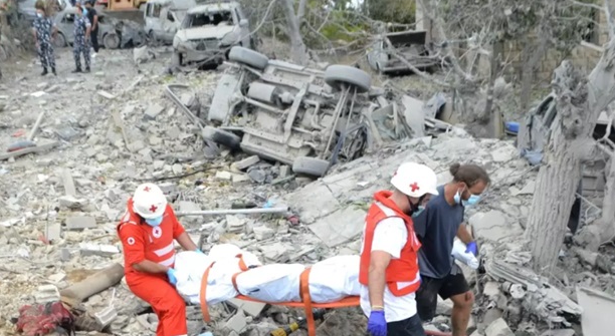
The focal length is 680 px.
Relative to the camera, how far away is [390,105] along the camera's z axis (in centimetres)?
1071

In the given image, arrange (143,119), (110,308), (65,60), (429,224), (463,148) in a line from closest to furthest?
(429,224) → (110,308) → (463,148) → (143,119) → (65,60)

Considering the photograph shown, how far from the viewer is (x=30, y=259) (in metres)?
7.40

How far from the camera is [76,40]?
695 inches

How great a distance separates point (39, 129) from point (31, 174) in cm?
246

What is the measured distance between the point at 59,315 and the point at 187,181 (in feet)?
20.3

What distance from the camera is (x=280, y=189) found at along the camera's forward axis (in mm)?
10258

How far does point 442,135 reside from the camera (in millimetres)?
10073

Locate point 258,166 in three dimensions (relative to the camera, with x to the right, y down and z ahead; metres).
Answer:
(-0.78, -0.01, 10.95)

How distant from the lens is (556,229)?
6.35 meters

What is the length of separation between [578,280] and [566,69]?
2.32m

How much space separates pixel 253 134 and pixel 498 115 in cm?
455

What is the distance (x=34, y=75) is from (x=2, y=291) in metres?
13.2

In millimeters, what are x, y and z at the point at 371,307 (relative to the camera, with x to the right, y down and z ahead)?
(342, 749, 3623)

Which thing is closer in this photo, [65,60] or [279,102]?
[279,102]

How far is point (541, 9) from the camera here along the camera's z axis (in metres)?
14.8

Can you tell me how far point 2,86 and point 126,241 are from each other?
13.7 metres

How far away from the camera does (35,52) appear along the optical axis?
23.4 meters

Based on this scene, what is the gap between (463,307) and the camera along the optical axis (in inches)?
174

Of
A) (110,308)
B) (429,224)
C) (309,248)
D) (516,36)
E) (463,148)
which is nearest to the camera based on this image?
(429,224)

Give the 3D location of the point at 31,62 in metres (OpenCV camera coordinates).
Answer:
(-8.42, -3.22, 20.97)

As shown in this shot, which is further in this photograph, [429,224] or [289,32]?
[289,32]

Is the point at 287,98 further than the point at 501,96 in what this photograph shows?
No
